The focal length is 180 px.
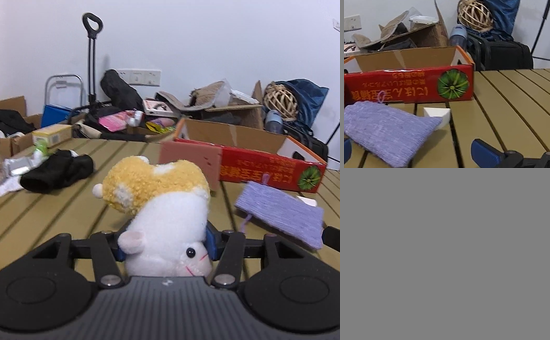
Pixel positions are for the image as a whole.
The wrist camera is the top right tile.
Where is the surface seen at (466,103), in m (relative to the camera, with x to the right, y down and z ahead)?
(0.037, 0.036, 0.345)

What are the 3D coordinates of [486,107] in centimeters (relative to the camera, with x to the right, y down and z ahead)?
(7.3, 4.1, 33.0)

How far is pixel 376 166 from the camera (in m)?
0.189

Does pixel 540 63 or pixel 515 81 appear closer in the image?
pixel 515 81

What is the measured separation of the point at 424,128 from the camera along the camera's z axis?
220mm

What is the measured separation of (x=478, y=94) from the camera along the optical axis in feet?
1.248

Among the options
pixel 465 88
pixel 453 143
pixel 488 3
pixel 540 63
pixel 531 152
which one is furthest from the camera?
pixel 540 63

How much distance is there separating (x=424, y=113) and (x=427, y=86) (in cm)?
6.0

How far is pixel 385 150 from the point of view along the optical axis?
7.43 inches

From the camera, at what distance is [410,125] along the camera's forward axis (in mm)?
218

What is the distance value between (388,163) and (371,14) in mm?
1035

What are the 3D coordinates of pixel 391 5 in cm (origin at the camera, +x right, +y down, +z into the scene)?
(-31.0, -47.6, 99.0)

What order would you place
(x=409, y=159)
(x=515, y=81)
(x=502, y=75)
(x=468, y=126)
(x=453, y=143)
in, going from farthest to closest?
1. (x=502, y=75)
2. (x=515, y=81)
3. (x=468, y=126)
4. (x=453, y=143)
5. (x=409, y=159)

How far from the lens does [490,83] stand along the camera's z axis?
1.481 feet

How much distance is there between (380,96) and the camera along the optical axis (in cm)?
34.0

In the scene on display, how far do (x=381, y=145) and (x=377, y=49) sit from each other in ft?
1.904

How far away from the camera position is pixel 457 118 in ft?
0.971

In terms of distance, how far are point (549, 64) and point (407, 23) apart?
1041 millimetres

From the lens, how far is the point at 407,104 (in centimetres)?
34.9

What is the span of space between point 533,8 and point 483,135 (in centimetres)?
116.9

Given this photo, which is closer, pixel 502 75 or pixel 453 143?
pixel 453 143

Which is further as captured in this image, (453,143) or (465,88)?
(465,88)

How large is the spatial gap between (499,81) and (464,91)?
0.151m
